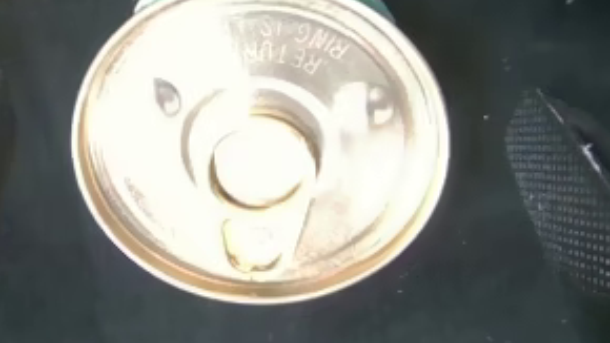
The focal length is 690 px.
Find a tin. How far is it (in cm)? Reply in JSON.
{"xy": [259, 139], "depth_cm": 11.3}
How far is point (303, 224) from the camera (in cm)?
12.3
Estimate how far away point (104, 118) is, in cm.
11.7
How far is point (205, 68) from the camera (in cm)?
11.0
